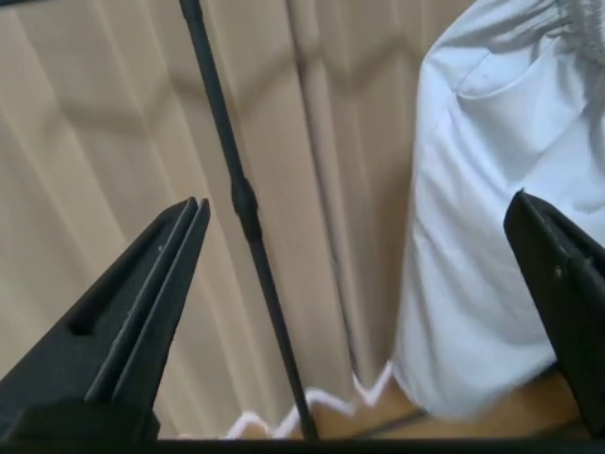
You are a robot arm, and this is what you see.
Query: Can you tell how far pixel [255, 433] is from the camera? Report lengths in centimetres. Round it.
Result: 120 cm.
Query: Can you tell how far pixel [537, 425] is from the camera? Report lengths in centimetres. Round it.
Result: 106 cm.
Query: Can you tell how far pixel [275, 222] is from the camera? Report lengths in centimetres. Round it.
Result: 91 cm.
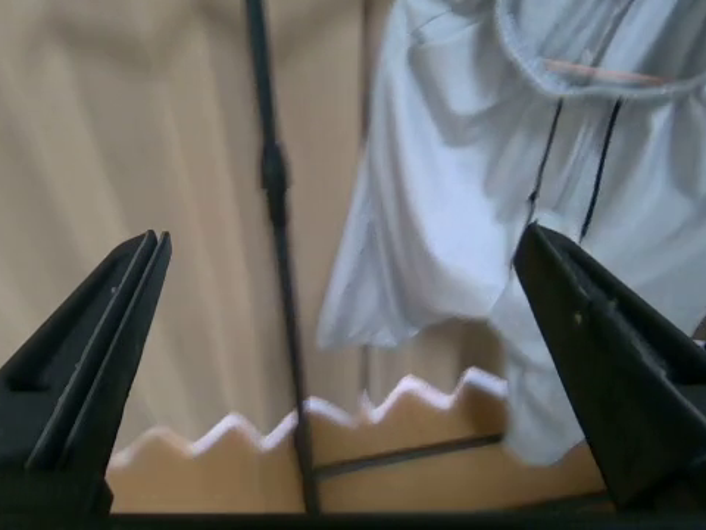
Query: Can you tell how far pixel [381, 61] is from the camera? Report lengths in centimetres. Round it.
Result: 63 cm.
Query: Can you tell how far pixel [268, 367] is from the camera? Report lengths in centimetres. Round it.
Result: 103 cm.
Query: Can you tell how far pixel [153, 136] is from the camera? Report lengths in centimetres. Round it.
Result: 69 cm.
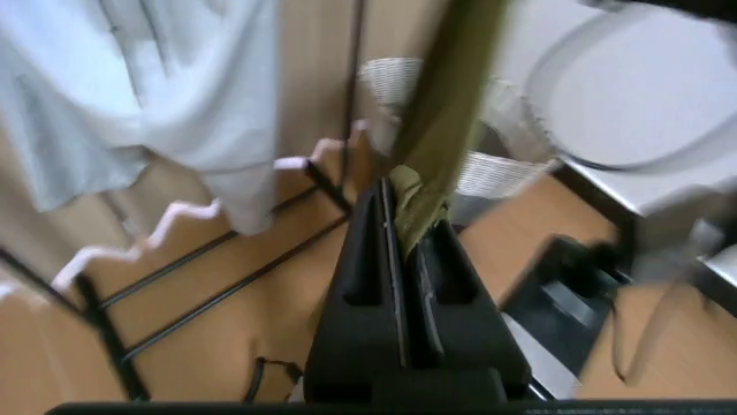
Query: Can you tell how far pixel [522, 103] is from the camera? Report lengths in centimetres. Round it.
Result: 102 cm.
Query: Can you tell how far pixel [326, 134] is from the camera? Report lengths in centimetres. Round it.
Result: 135 cm.
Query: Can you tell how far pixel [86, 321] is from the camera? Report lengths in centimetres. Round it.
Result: 86 cm.
